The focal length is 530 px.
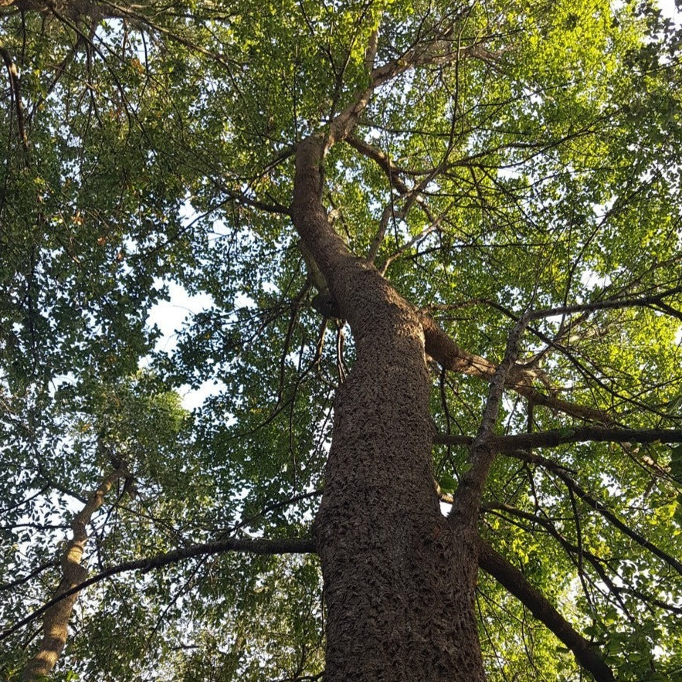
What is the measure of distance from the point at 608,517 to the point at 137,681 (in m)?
3.59

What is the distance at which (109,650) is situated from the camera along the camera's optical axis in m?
4.54

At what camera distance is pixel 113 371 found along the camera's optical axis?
6.95 m

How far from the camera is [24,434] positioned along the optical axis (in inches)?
329

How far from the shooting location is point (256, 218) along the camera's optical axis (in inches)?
309

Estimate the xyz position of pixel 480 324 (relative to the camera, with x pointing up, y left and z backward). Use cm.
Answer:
(24, -207, -783)

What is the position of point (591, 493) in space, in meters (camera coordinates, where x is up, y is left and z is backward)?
(-1.50, -2.45, -5.16)

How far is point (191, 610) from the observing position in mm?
5244

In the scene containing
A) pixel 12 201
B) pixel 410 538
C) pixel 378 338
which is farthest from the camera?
pixel 12 201

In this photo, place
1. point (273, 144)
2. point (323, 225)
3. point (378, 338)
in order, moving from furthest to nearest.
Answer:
1. point (273, 144)
2. point (323, 225)
3. point (378, 338)

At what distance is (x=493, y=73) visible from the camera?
9645 millimetres

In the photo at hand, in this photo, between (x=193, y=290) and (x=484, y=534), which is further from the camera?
(x=193, y=290)

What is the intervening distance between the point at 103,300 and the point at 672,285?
7486mm

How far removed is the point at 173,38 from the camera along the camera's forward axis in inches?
266

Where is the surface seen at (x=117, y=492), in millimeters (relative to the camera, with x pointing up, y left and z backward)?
(-3660, 5384, -13014)

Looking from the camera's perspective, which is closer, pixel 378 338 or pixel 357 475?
pixel 357 475

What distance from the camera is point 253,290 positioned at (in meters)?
8.37

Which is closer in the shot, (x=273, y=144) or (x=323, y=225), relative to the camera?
(x=323, y=225)

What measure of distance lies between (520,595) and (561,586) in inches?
192

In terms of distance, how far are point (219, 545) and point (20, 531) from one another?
7826 mm

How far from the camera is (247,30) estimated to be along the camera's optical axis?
6.55 metres

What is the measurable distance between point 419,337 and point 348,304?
0.58 meters

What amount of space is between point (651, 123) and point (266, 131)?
4.31m
